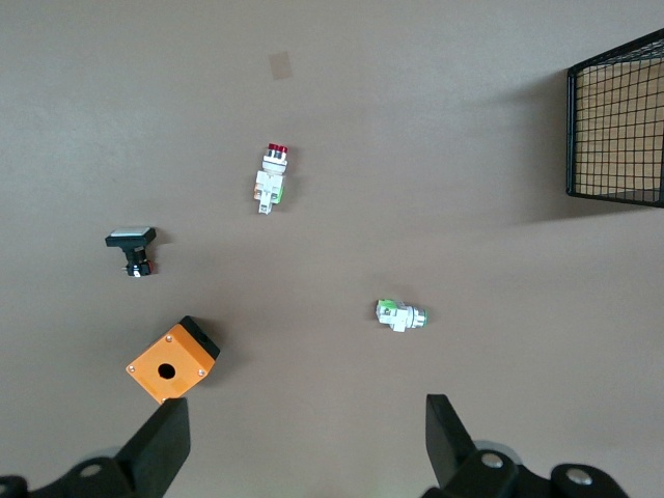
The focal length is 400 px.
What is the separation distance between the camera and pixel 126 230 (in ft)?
1.655

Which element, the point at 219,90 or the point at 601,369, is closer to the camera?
the point at 219,90

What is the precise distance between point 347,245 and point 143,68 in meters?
0.325

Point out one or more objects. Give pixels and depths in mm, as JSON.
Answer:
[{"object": "orange box", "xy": [173, 359], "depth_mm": 489}]

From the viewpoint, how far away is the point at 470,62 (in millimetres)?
478

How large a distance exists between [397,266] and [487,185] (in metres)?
0.153

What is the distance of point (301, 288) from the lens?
0.539 m

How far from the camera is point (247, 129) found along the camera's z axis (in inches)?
19.36

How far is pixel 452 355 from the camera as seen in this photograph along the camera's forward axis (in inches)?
22.19

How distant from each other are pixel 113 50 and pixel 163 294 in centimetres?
30.3

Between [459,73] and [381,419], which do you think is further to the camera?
[381,419]

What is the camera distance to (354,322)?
0.550m

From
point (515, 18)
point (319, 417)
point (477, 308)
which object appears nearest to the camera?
point (515, 18)

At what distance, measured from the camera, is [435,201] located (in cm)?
51.5

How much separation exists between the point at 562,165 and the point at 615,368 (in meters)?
0.307

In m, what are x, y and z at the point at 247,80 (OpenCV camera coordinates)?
(-0.105, -0.207, 0.479)

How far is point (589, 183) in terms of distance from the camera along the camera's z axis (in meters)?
0.503

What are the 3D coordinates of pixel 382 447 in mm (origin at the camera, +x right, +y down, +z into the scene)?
(70, 290, 596)
